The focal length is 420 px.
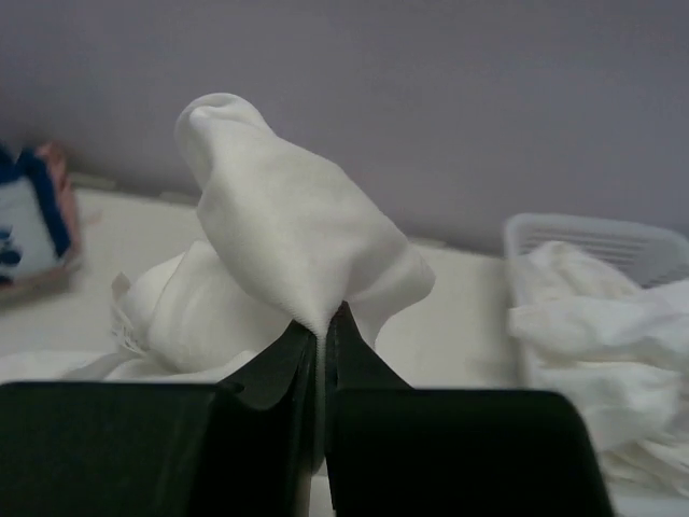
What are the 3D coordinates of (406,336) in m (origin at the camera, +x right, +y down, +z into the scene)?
(0.083, 0.096, 0.568)

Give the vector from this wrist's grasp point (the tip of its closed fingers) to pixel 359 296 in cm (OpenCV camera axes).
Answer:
(1.1, -0.5, 0.2)

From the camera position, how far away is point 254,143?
0.149 m

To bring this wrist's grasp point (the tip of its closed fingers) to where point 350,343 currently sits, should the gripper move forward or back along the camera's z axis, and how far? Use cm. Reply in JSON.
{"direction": "back", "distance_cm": 4.6}

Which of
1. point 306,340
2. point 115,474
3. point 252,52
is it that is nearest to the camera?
point 115,474

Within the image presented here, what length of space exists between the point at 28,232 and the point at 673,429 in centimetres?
73.3

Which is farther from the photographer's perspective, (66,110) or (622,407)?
(66,110)

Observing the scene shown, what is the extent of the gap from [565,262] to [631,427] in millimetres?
190

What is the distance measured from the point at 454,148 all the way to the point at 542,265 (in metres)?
0.176

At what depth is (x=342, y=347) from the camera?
0.099 metres

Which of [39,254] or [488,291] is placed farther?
[488,291]

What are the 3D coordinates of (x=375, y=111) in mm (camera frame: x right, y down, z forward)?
(36, -181, 496)

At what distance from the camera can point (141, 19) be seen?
44.8 centimetres

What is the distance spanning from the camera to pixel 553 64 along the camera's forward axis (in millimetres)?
417

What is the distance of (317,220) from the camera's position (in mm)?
144

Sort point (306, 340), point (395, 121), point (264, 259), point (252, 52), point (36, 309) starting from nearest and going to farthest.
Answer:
point (306, 340) < point (264, 259) < point (252, 52) < point (395, 121) < point (36, 309)

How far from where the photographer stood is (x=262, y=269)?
5.18 inches

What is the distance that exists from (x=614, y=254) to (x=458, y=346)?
0.249 m

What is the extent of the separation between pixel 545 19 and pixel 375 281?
36.8 centimetres

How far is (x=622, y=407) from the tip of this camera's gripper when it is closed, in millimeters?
373

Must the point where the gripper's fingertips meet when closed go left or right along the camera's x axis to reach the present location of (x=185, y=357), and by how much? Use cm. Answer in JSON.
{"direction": "left", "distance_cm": 6.7}

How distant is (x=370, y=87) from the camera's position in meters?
0.472

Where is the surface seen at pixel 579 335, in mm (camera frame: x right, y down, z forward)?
(231, 69, 412)

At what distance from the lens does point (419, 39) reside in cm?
41.9

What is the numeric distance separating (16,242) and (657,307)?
0.719 m

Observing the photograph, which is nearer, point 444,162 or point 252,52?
point 252,52

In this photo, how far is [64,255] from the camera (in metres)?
0.522
